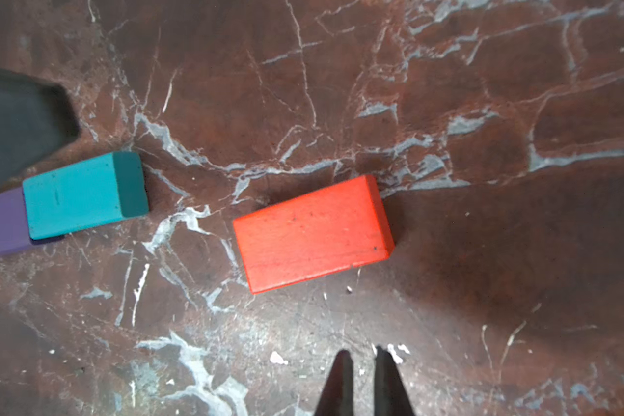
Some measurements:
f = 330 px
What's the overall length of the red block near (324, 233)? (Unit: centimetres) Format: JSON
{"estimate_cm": 6.0}
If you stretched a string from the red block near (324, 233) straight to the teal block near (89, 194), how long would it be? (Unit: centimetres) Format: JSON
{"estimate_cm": 11.8}
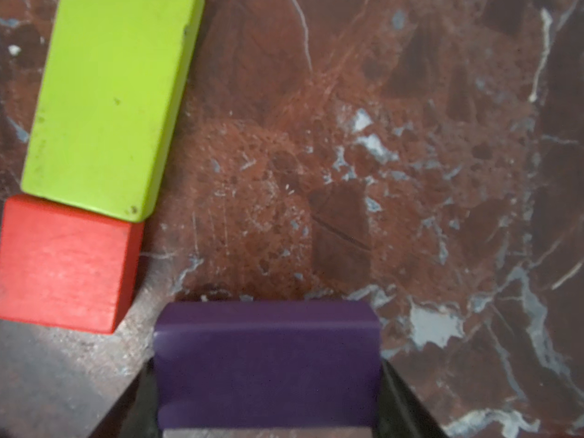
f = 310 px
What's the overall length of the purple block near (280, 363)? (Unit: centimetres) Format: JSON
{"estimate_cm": 6.1}
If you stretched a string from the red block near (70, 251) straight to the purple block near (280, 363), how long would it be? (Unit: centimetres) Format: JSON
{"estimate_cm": 6.1}
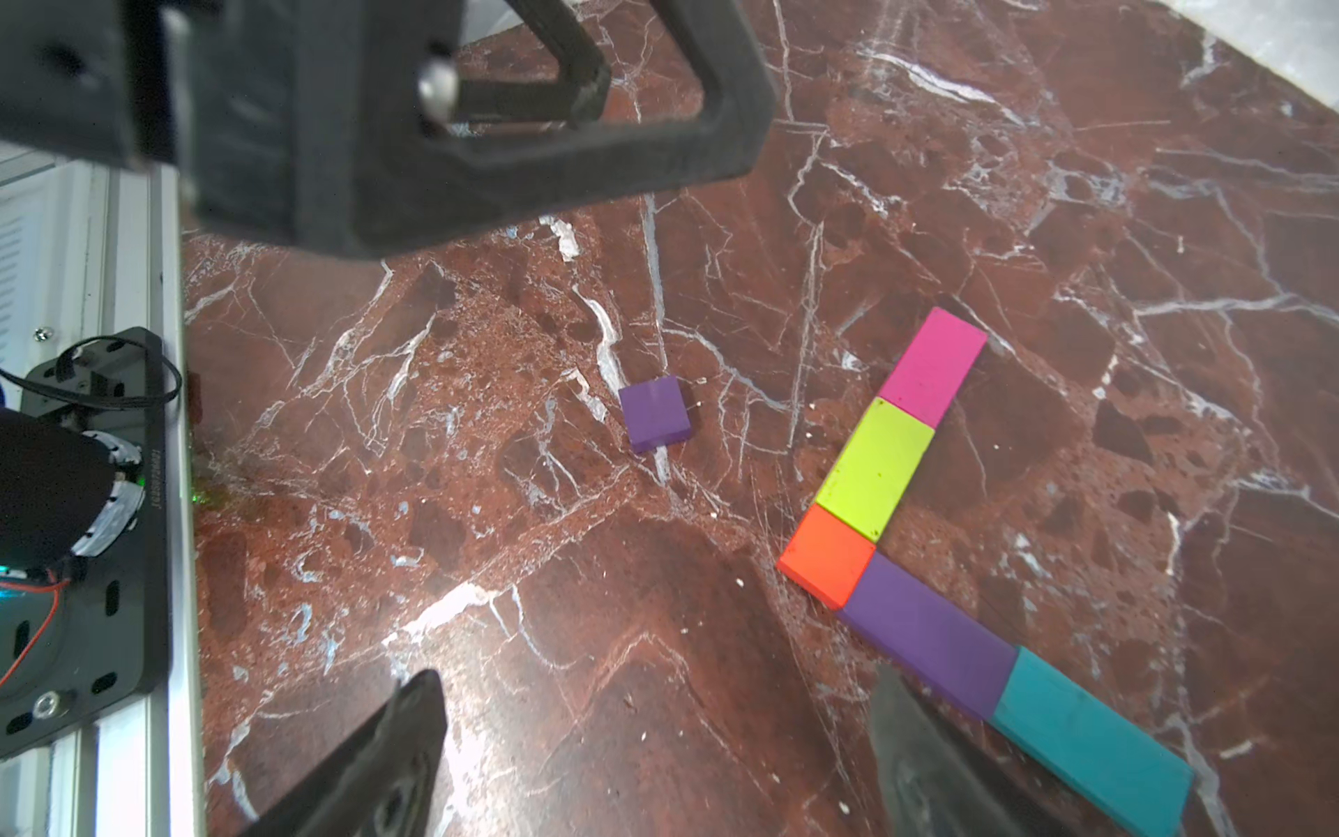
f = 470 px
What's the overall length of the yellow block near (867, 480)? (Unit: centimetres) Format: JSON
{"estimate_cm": 5.8}
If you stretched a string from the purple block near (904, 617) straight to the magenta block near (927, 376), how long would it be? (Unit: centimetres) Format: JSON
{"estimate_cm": 10.7}
